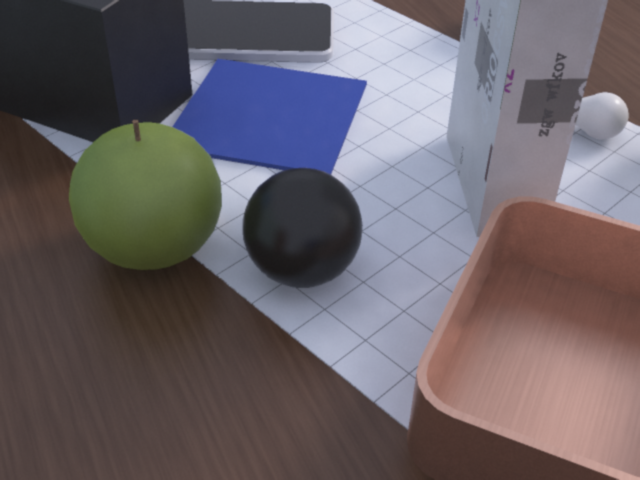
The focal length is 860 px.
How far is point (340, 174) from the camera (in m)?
0.481
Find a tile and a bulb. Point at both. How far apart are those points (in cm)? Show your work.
Tile: pixel (271, 115), depth ≈ 51.8 cm
Bulb: pixel (602, 115), depth ≈ 49.1 cm
Difference in the image plane ≈ 19.2 cm
Depth difference = 51.8 - 49.1 = 2.7 cm
Straight-line distance = √(difference in the image plane² + depth difference²) = √(19.2² + 2.7²) = 19.4 cm
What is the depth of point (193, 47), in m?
0.566
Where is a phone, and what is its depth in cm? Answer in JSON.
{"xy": [259, 31], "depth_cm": 58.3}
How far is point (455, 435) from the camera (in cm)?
31.3
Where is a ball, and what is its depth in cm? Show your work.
Position in the image: (302, 227)
Edges: (242, 228), (362, 228)
Apparent span = 362 - 242 = 120 px
Actual span ≈ 5.5 cm
Depth = focal length × actual span / apparent span = 860 × 5.5 / 120 = 39.4 cm
